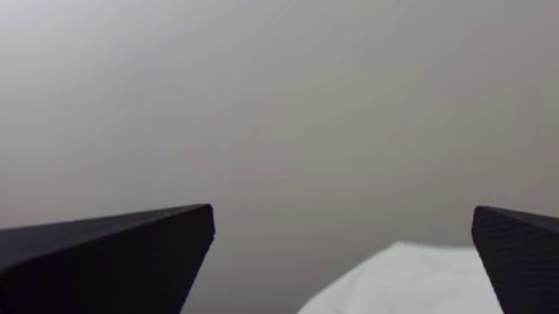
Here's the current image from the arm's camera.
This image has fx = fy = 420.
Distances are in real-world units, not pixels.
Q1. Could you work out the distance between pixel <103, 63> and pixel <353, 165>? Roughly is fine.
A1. Approximately 54 centimetres.

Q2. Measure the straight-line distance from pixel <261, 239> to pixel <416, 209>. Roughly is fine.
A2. My estimate is 27 centimetres.

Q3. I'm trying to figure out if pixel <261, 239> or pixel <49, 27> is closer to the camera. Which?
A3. Pixel <261, 239> is the nearer one.

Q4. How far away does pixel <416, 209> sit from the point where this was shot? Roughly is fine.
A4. About 65 centimetres.

